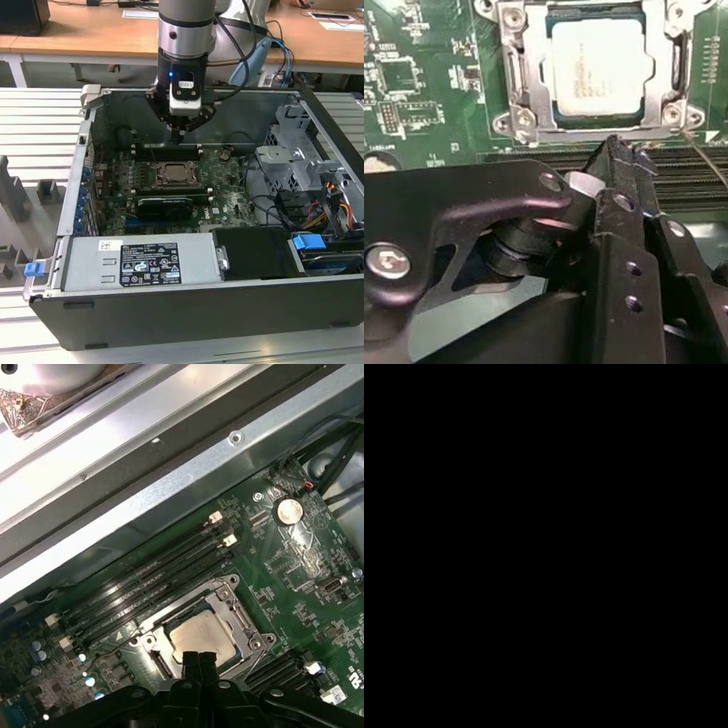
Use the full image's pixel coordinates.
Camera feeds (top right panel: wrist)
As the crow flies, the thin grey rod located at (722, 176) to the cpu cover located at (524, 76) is 0.11 m.
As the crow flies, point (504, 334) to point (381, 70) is 0.19 m.
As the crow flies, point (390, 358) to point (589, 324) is 0.03 m.
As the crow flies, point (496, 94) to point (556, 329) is 0.17 m.
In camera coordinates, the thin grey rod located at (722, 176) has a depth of 0.24 m.
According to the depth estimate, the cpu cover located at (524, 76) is 0.22 m from the camera.
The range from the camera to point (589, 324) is 0.08 m.
